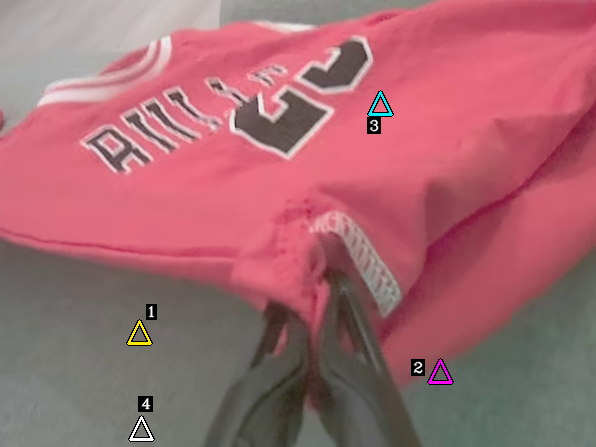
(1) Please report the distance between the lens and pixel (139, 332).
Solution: It's about 23.8cm away.
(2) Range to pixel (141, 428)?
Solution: Approximately 20.7cm.
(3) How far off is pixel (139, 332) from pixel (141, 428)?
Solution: Around 4.6cm, point to point.
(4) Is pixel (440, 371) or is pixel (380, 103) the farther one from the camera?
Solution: My answer is pixel (380, 103).
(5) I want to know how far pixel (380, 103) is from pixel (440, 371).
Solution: Looks like 12.4cm.
